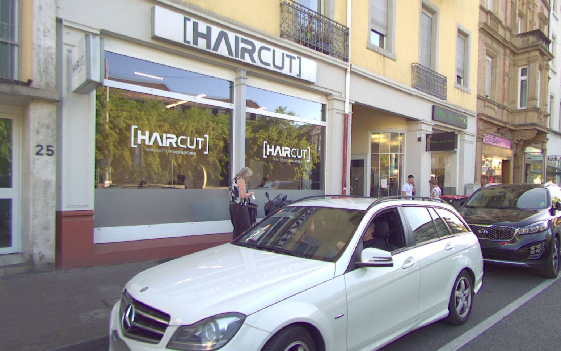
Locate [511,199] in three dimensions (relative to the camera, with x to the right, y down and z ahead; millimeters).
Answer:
(5179, 517, 8129)

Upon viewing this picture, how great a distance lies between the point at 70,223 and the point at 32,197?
0.60m

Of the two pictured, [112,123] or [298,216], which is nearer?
[298,216]

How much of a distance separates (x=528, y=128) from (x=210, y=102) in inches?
705

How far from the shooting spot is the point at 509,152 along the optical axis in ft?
60.4

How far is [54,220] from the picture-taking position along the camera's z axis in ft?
17.2

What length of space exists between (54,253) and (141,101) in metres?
6.76

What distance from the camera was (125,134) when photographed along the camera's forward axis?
1094cm

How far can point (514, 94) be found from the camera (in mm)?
18919

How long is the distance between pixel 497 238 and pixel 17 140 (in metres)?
8.18

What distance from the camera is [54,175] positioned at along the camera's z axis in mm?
5278

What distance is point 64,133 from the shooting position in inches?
212

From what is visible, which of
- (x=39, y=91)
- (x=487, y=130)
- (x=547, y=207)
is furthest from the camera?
(x=487, y=130)

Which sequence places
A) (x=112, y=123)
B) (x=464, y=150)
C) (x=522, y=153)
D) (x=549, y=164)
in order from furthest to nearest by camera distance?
(x=549, y=164), (x=522, y=153), (x=464, y=150), (x=112, y=123)

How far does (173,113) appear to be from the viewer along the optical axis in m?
12.0

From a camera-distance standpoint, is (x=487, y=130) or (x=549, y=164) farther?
(x=549, y=164)

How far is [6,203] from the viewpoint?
18.2 feet

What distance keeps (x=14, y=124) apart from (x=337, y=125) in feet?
22.8

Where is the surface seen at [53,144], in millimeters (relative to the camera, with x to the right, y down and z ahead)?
(-3334, -436, 5228)

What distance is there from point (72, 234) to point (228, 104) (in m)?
3.78

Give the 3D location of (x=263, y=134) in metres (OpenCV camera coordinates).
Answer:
(-0.65, -1.53, 14.03)

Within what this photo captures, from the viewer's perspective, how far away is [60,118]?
17.7ft

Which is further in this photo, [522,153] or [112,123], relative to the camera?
[522,153]
